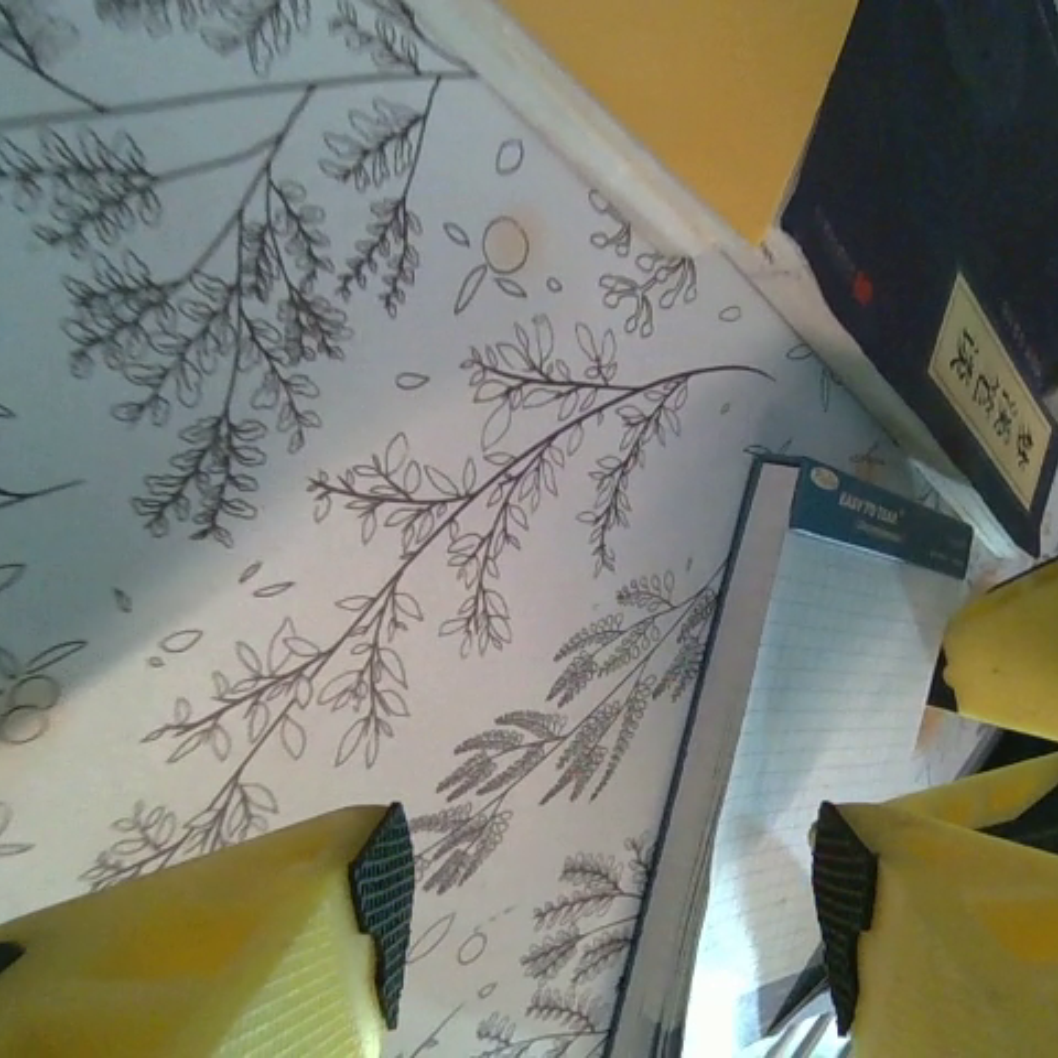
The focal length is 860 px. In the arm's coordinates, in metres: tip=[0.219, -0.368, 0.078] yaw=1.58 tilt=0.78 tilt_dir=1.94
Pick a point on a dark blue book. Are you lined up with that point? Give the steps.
Dark blue book: at (966, 221)
Going straight down, the gripper lands at: (358, 696)
Error right in the image ≈ 0.170 m
Error up in the image ≈ 0.085 m
Image right, in the arm's axes = (cos(yaw), sin(yaw)) = (cos(1.58), sin(1.58)) = (-0.009, 1.000)
Image up, in the arm's axes = (-sin(yaw), cos(yaw)) = (-1.000, -0.009)
Move = error right × image right + error up × image up = 0.170 × (-0.009, 1.000) + 0.085 × (-1.000, -0.009) = (-0.087, 0.169) m
Target = tip + move = (0.219, -0.368) + (-0.087, 0.169) = (0.132, -0.199) m
Distance to move = √((-0.087)² + 0.169²) = 0.190 m
Lined up (within 0.02 m)? 0.190 ≥ 0.02, so no
